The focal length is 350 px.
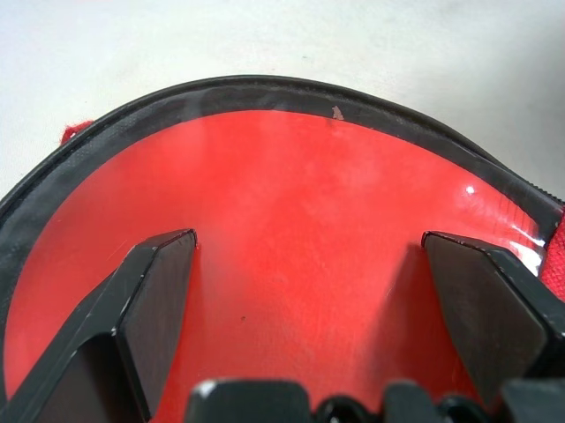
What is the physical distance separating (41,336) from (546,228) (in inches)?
5.91

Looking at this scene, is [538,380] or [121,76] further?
[121,76]

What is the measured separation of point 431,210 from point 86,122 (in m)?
0.138

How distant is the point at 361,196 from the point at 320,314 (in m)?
0.041

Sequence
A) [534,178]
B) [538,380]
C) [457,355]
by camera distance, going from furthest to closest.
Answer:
[534,178], [457,355], [538,380]

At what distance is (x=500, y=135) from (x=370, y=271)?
0.089m

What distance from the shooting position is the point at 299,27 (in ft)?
0.568

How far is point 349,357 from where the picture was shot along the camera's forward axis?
0.092 meters

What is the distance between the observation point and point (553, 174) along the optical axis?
135 mm

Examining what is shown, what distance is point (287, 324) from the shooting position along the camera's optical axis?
9.6 centimetres

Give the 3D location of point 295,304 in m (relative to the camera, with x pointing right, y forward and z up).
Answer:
(0.004, 0.099, -0.026)

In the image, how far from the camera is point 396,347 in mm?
93

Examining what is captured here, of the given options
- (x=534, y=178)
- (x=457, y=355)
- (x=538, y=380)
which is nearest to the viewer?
(x=538, y=380)

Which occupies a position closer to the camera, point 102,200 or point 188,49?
point 102,200

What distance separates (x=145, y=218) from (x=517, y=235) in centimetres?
11.7

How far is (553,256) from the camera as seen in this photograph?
0.336ft

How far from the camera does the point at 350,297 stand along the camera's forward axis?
0.100 meters

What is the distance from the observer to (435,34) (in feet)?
0.555

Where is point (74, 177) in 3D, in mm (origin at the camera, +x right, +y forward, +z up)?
(-70, 116, 12)

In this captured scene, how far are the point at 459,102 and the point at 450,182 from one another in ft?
0.174

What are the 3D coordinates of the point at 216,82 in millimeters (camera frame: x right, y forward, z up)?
(-26, 135, 51)

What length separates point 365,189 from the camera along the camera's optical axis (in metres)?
0.117
